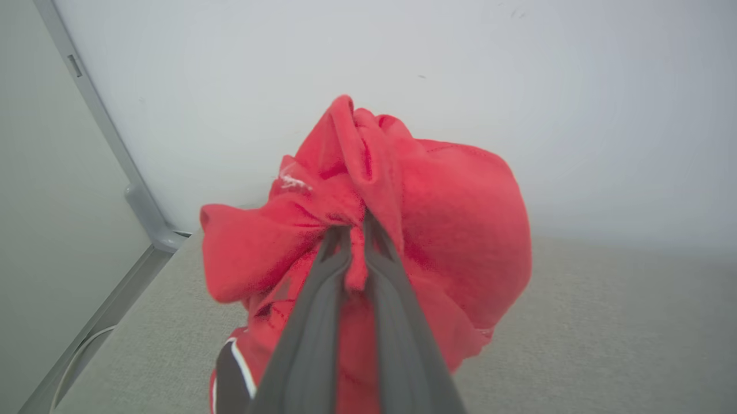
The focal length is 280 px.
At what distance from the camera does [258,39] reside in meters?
0.429

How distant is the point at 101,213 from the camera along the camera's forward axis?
0.564m

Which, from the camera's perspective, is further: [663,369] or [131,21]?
[131,21]

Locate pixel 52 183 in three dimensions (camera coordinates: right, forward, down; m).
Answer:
(-0.541, 0.459, -0.025)

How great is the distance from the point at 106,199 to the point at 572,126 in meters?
0.873

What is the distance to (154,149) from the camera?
60.8cm

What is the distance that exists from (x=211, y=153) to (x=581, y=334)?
0.661 metres

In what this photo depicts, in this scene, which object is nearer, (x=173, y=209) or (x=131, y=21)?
(x=131, y=21)

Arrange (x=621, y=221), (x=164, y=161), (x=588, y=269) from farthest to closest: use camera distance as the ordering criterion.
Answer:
1. (x=164, y=161)
2. (x=621, y=221)
3. (x=588, y=269)

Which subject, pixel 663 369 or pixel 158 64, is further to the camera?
pixel 158 64

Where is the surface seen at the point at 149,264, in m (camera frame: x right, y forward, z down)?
(-0.552, 0.706, 0.169)

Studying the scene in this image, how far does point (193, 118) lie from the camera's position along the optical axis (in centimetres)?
53.8

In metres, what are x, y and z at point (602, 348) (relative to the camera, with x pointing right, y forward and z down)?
(0.230, 0.264, 0.147)

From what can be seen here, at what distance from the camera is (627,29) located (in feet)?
1.105

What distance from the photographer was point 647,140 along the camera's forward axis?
0.409m

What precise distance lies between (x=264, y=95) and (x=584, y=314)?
541 millimetres

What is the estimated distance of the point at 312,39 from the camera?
0.416m

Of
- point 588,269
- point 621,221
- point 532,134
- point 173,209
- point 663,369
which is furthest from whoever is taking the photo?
point 173,209

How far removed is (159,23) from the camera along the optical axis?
43.9 cm

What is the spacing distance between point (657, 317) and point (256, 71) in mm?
627

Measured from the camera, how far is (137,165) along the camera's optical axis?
2.119 ft

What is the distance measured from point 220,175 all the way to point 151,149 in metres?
0.165

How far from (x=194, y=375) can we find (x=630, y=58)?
611 millimetres
